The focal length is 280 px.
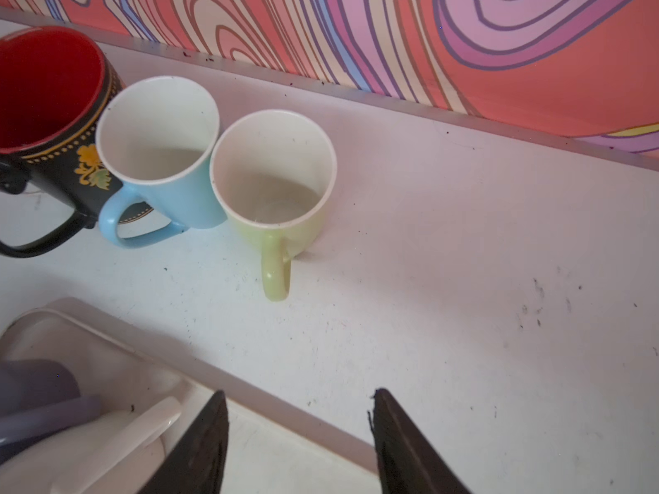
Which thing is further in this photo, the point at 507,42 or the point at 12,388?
the point at 507,42

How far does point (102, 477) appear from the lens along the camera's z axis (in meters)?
0.145

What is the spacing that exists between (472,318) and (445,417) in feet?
0.268

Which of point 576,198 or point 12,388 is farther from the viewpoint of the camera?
point 576,198

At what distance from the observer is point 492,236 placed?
0.294 m

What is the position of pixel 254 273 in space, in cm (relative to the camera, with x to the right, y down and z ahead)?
(-7.3, 2.3, 25.6)

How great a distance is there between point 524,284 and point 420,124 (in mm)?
186

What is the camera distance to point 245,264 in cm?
25.7

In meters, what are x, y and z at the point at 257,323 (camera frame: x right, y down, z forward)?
(-0.065, 0.064, 0.243)

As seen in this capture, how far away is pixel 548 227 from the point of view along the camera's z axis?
0.305 meters

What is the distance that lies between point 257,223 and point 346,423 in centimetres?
17.1

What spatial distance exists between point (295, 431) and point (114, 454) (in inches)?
4.85

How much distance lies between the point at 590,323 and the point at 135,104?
413 millimetres

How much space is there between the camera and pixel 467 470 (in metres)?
0.230

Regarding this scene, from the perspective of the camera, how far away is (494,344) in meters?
0.262

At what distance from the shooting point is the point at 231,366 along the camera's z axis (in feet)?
0.755

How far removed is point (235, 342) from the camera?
0.775ft

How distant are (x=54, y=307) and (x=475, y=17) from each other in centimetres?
46.3

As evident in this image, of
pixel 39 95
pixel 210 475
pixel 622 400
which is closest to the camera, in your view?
pixel 210 475

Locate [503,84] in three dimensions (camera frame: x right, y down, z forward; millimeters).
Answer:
(184, -165, 324)

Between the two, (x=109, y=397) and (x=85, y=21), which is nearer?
(x=109, y=397)

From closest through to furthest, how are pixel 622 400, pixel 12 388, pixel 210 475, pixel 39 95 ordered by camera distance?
pixel 210 475 → pixel 12 388 → pixel 39 95 → pixel 622 400

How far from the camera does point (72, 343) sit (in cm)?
21.6
